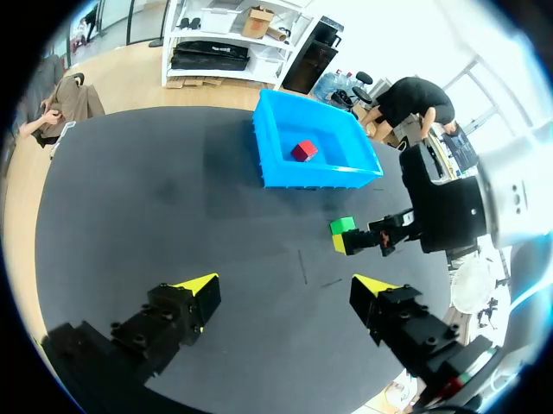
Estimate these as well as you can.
Q: Find the depth of the red cube near (304, 150). In cm, please.
A: 29.3
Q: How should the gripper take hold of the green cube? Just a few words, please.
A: Gently, by two opposite sides.
Q: distance from the green cube near (343, 226) to the red cube near (304, 150)? In cm, please.
A: 14.0
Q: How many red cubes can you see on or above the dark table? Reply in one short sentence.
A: There is one red cube.
Q: Depth estimate for the spot at (395, 143), please. In cm, please.
A: 228.3
Q: Are the camera and the green cube near (343, 226) separated by more than 49 centimetres? Reply YES or NO.
A: NO.
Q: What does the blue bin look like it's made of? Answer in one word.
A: Plastic
